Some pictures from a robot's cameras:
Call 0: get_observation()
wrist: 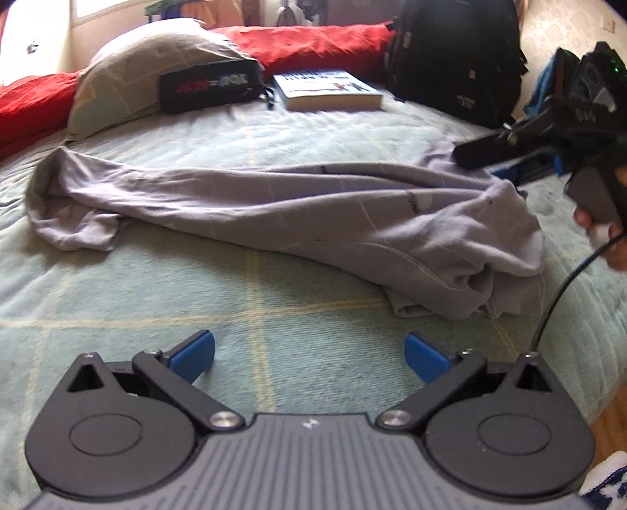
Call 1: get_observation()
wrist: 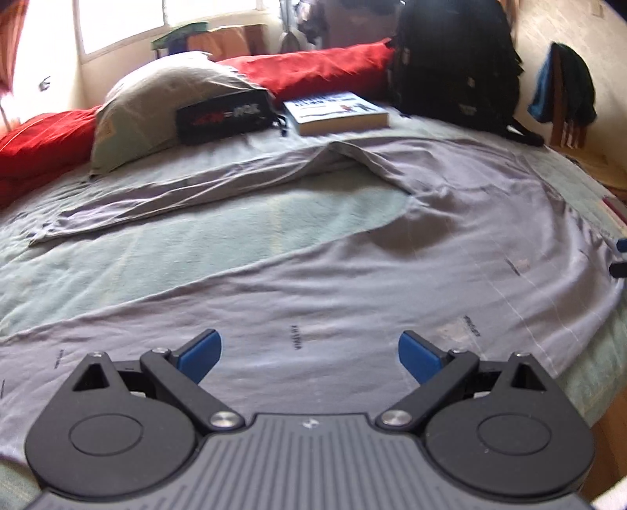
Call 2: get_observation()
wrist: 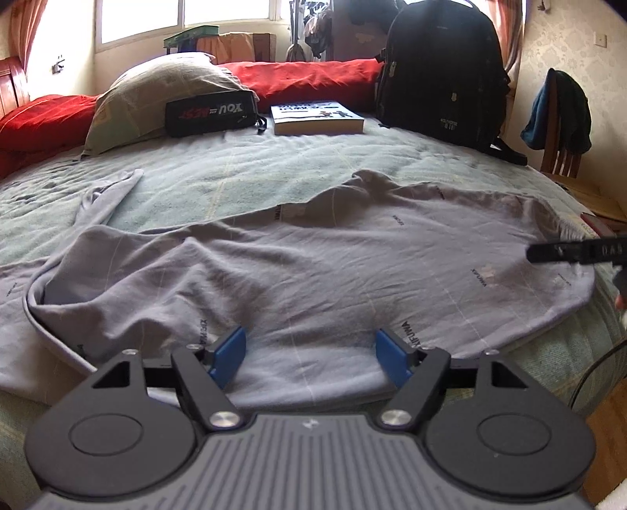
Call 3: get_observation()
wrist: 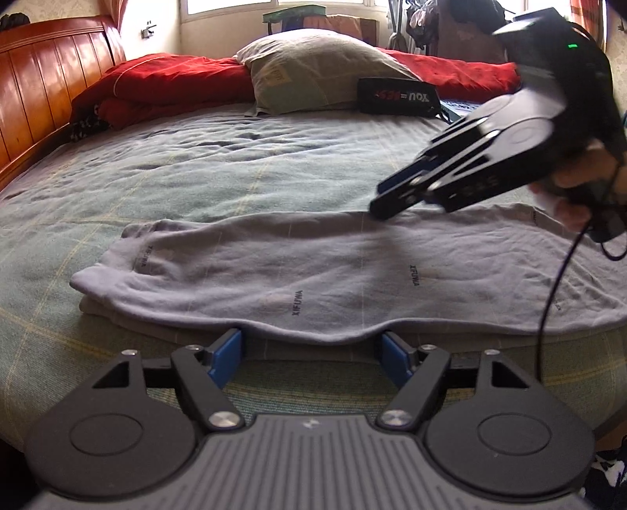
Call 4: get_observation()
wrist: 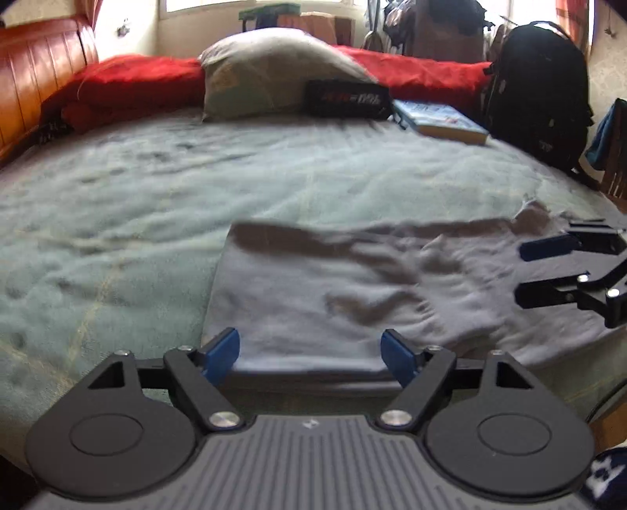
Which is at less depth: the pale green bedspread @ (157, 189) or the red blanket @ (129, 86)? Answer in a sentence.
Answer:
The pale green bedspread is nearer the lens.
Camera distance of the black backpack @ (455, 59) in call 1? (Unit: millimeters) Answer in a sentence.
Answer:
I'd estimate 504 mm.
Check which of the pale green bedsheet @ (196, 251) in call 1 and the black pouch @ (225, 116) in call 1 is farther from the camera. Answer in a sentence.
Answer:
The black pouch is more distant.
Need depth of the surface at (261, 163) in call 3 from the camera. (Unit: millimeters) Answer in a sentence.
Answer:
I'd estimate 337 mm.
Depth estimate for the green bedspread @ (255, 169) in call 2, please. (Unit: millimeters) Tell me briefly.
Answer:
352 mm.
